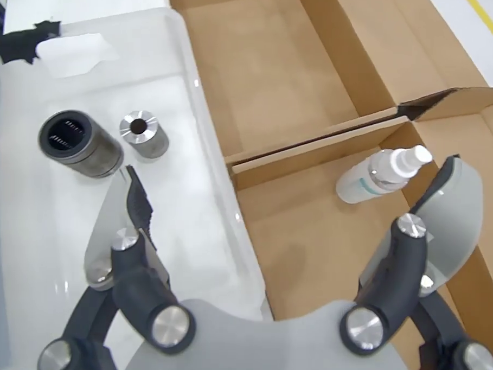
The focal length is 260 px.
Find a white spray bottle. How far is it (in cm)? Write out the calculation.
Position in the image: (376, 179)
Opposite edges: (373, 153), (393, 192)
Size in pixels = sqrt((393 - 373)**2 + (192 - 153)**2) = 44 px
Real size ~ 4.0 cm
Depth = focal length * real size / size in pixels = 260 * 4.0 / 44 = 23.6 cm
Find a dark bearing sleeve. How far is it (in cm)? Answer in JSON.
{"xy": [81, 145], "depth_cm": 23.6}
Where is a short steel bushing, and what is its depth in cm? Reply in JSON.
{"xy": [140, 133], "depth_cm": 26.7}
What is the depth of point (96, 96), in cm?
32.6
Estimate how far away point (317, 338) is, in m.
0.056
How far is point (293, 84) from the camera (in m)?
0.369
